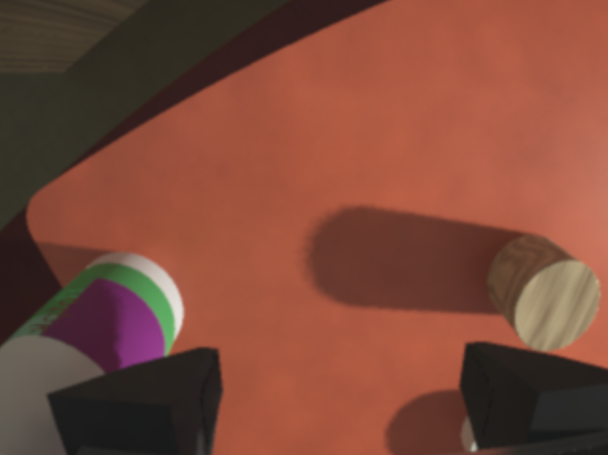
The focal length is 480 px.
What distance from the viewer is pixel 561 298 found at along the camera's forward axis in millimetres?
192

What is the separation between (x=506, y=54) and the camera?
0.198 meters

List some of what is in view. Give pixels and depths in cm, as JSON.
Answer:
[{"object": "cylinder", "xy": [542, 292], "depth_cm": 19.1}, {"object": "bottle", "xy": [44, 359], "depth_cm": 13.3}]

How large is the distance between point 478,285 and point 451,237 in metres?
0.030

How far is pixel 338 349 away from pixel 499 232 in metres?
0.101

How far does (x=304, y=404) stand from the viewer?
0.252m

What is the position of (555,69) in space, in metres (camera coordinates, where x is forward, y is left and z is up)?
(0.199, -0.120, 0.076)

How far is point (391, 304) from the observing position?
23.4cm

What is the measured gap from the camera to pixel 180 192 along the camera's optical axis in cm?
21.8

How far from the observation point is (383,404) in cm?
25.1

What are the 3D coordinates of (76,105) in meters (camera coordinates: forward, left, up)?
(1.018, 0.533, 0.290)

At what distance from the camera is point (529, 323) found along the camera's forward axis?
0.640 feet

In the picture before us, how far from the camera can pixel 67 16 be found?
2.446 feet
